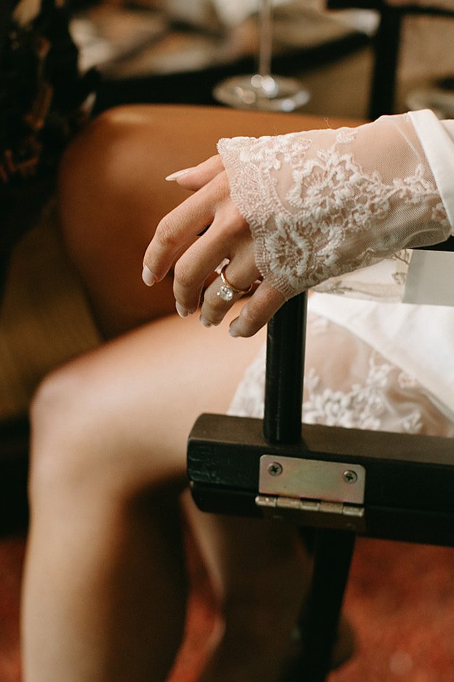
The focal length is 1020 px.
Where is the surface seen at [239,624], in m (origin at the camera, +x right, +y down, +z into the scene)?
(0.01, 0.23, 0.85)

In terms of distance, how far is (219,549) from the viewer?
0.86m

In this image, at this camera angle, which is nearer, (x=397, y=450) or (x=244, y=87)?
(x=397, y=450)

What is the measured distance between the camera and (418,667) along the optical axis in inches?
49.5

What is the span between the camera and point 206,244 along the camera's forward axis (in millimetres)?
501

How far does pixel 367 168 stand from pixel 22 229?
1.29ft

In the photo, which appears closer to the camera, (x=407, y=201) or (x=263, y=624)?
(x=407, y=201)

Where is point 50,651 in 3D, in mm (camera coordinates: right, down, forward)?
(-125, 219, 735)

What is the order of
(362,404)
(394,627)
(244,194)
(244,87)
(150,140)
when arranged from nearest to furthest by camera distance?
1. (244,194)
2. (362,404)
3. (150,140)
4. (244,87)
5. (394,627)

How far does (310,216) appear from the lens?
0.50 m

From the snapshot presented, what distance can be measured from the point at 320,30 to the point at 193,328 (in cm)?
88

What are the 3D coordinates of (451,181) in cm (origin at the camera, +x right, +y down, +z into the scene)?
(11, -8, 50)

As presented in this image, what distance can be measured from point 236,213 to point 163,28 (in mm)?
1159

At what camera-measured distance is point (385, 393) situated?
620 mm

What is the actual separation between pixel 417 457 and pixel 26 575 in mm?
351

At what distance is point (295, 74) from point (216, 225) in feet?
3.14

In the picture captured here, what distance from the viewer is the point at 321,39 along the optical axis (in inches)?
55.5

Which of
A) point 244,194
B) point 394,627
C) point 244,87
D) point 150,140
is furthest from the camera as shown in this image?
point 394,627

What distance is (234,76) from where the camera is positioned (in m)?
1.37

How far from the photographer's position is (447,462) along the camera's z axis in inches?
20.9

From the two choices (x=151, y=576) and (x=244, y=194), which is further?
(x=151, y=576)

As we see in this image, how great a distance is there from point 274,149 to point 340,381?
0.18 meters

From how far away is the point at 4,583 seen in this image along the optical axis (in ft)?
4.49
